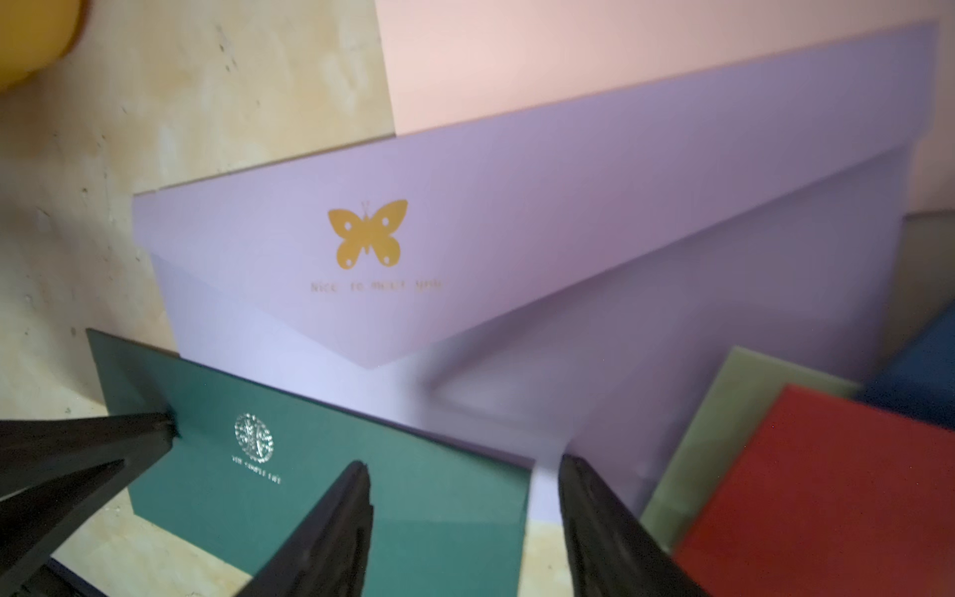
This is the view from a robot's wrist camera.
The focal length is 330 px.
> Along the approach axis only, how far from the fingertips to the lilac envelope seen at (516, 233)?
About 2.2 centimetres along the axis.
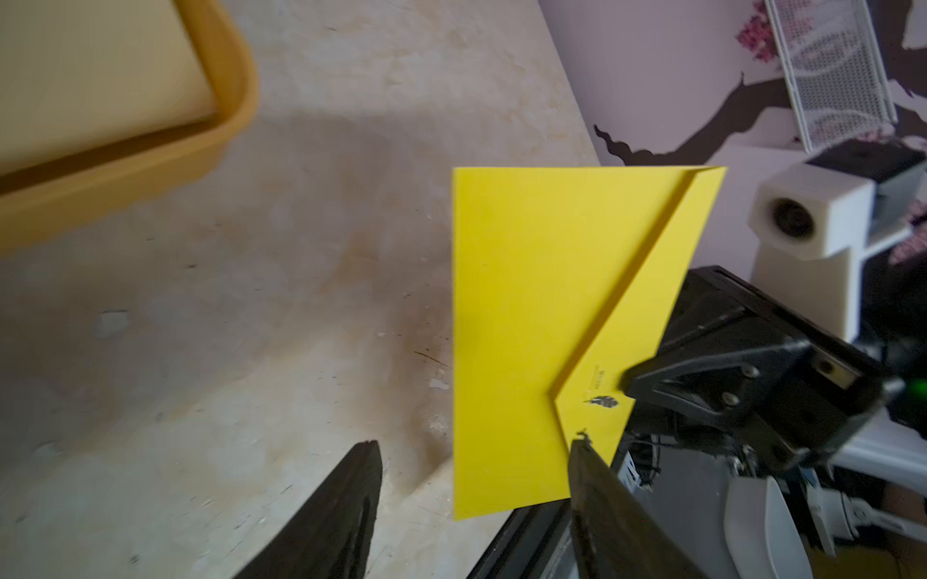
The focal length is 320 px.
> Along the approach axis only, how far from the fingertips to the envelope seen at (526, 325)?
About 5.7 centimetres along the axis.
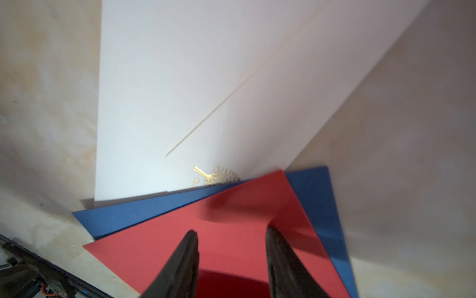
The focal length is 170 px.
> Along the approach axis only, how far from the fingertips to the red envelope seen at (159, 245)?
About 3.1 centimetres along the axis.
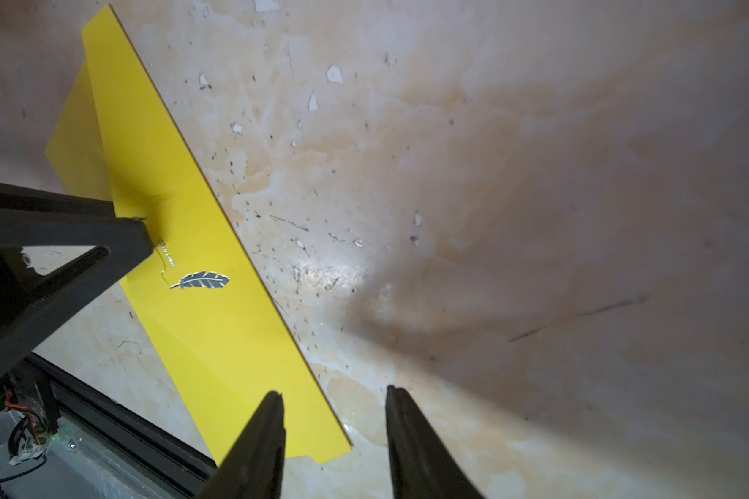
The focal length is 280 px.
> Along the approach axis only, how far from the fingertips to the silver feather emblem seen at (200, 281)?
About 6.1 centimetres along the axis.
